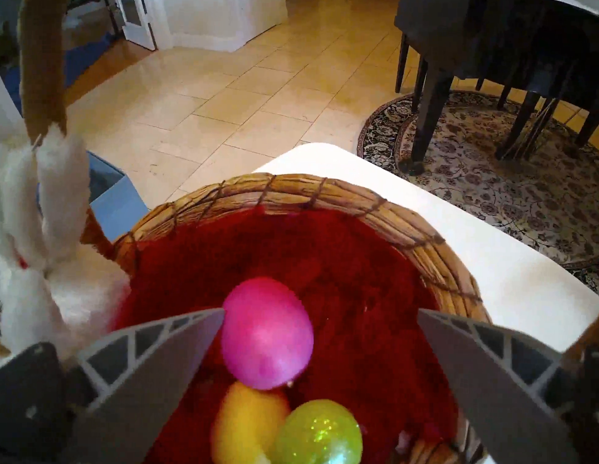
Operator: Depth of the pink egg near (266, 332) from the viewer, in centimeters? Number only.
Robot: 13.2
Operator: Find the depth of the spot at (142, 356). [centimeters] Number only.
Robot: 7.3
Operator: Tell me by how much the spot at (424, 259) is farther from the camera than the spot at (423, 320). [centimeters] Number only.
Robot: 6.8
